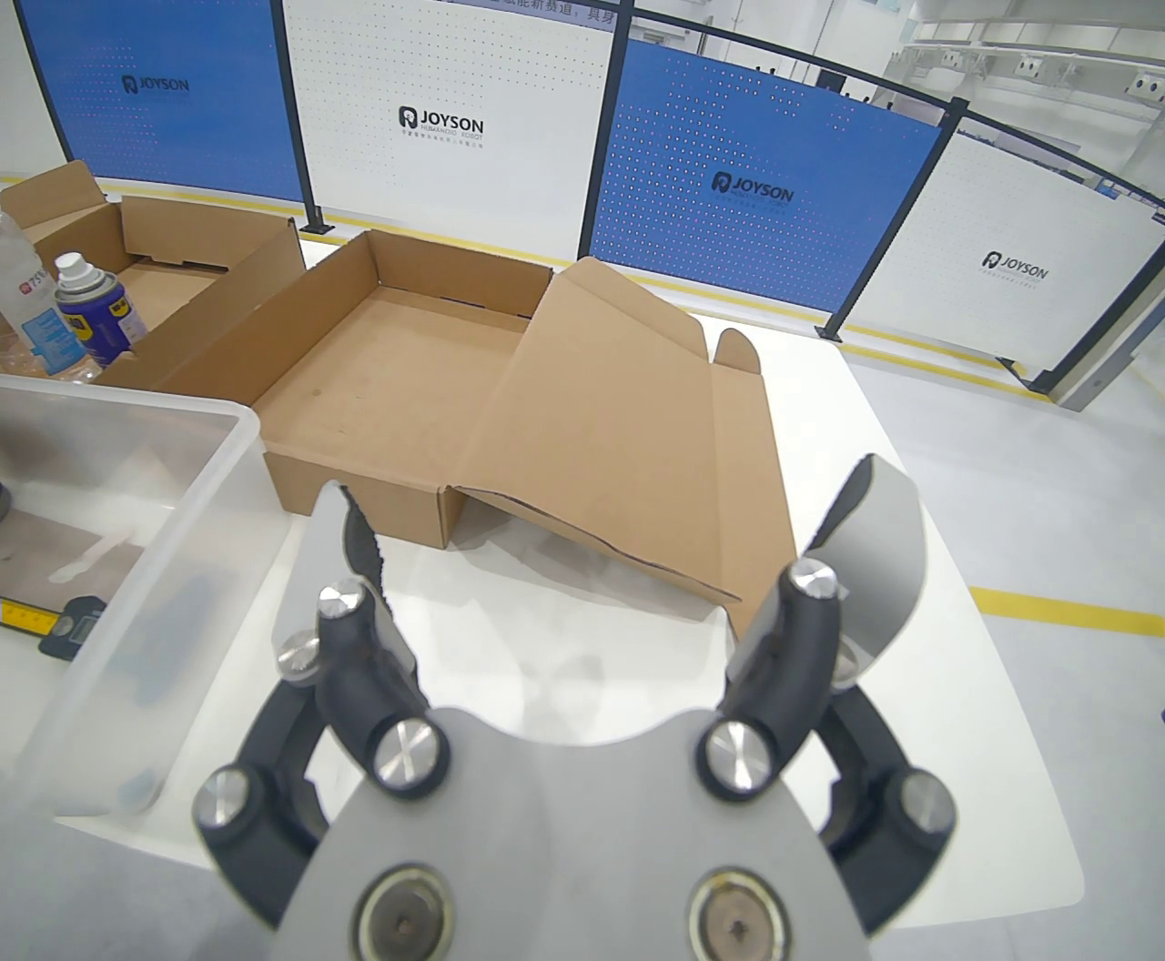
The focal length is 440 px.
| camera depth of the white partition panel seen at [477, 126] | 1993mm. |
